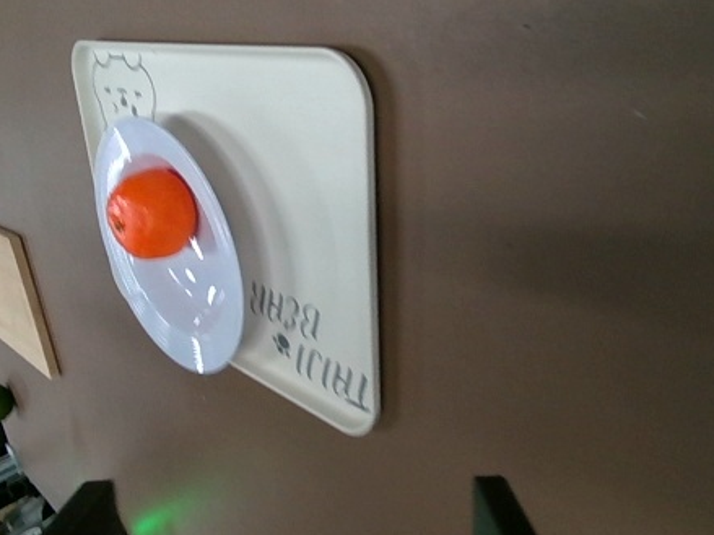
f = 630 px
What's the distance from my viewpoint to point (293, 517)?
58.5 cm.
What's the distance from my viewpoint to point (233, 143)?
46.0 cm.
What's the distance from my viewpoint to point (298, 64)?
38.3 cm.
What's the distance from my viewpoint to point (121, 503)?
98.5 cm.
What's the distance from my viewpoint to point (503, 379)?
35.4 cm.
